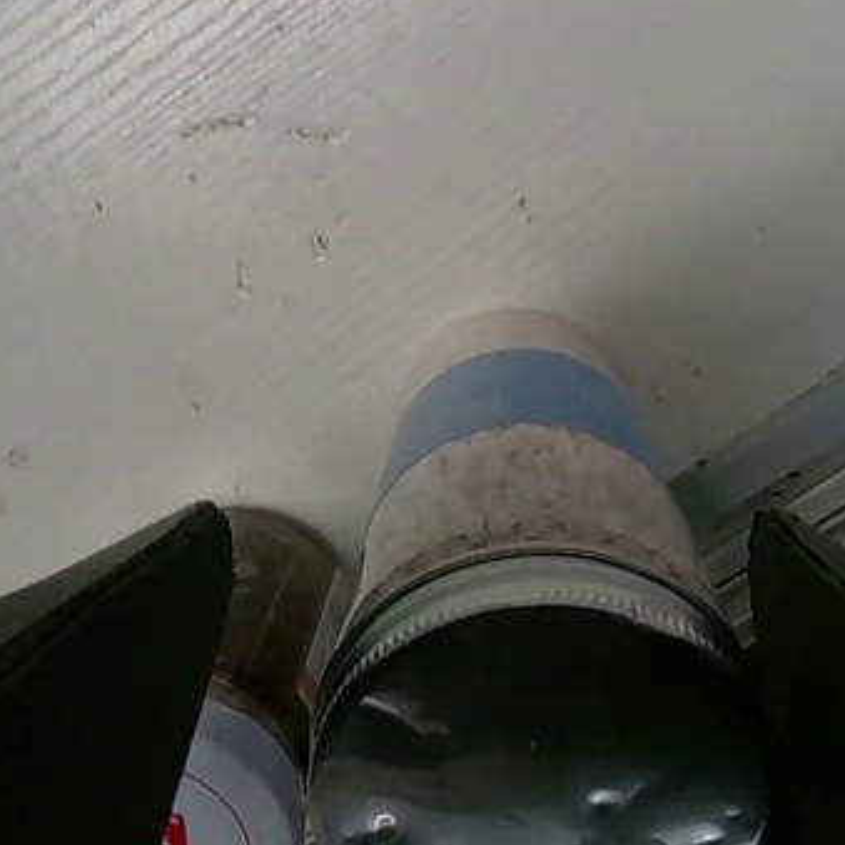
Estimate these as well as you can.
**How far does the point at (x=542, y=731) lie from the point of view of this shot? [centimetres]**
About 11.0 cm

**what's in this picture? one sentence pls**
A wrist-camera view looking down at a dark-lidded jar between two black gripper fingers, with another container beside it on a white surface.

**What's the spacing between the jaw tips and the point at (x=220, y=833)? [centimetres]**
About 8.6 cm

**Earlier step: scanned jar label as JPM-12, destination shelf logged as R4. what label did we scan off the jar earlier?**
The jar label was scanned as JPM-12.

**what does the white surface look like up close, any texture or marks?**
It has a fine wood-grain texture with a few small dark nicks and scuffs.

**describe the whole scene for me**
Two dark gripper fingers sit on either side of a jar with a shiny dark lid and a blue band around its pale body. A second, brownish container with a light-coloured top is partly hidden behind the left finger. Both stand on a white wood-grain surface, with a grooved frame or track at the right edge.

